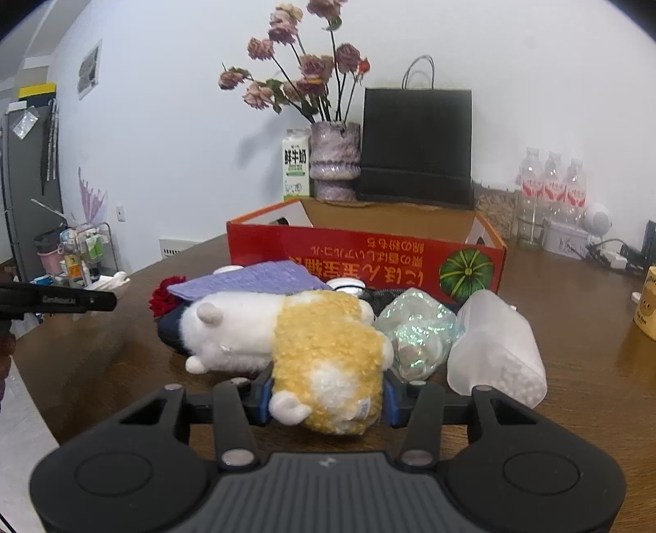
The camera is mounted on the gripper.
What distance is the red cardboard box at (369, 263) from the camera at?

33.0 centimetres

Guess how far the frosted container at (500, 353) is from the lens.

15.7 centimetres

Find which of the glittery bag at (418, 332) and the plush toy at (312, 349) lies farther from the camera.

The glittery bag

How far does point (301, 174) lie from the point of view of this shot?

75.3 centimetres

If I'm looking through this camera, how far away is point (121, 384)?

20.1 centimetres

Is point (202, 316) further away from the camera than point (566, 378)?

No

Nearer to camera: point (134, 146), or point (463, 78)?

Point (463, 78)

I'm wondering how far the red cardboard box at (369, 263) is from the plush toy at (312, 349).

22.1 centimetres

